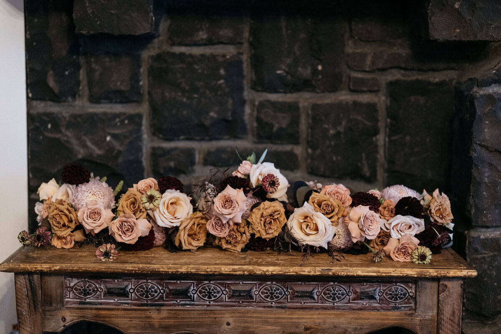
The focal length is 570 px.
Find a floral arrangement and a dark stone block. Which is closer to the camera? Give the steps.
Floral arrangement: at (240, 214), depth ≈ 109.9 cm
Dark stone block: at (85, 145), depth ≈ 134.3 cm
Compare the depths: 109.9 < 134.3
Closer: floral arrangement
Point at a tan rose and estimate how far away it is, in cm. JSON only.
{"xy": [310, 226], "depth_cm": 108.4}
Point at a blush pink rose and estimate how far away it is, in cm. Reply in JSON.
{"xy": [128, 228], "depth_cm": 109.8}
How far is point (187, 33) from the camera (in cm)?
133.0
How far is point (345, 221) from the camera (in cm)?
111.6
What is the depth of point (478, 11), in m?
1.187
